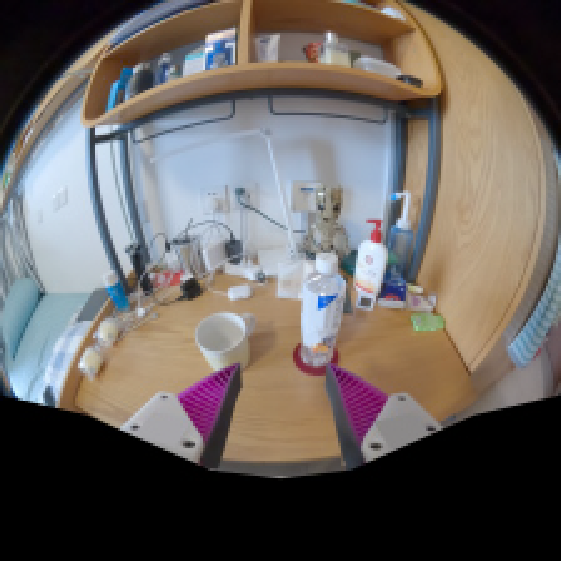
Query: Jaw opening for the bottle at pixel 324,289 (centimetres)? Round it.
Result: 6
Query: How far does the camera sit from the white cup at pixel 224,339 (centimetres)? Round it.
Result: 39
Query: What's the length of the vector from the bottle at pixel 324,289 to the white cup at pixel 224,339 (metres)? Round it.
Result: 0.22
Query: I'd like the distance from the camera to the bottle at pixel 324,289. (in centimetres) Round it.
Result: 28
